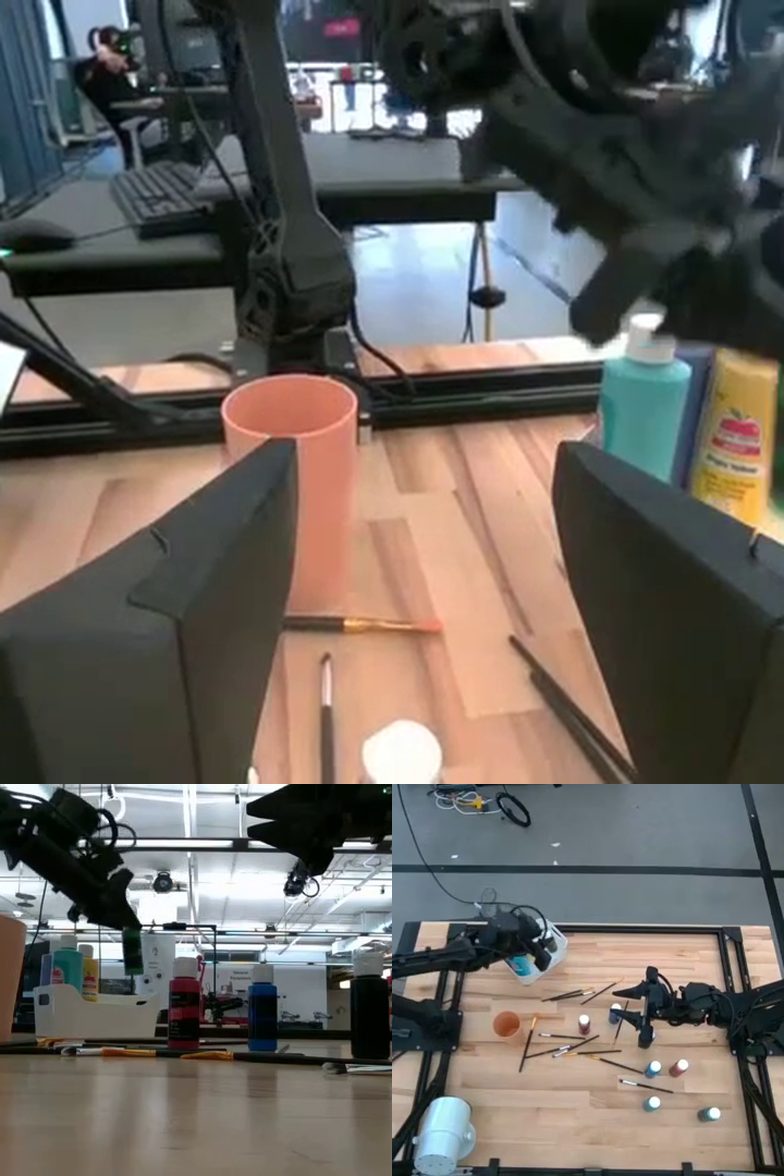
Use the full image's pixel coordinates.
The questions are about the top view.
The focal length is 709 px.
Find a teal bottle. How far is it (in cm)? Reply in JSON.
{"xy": [648, 415], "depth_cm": 41.0}
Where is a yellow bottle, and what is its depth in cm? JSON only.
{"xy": [739, 436], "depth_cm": 42.6}
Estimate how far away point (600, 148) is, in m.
0.335
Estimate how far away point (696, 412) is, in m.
0.441
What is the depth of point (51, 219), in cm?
109.5
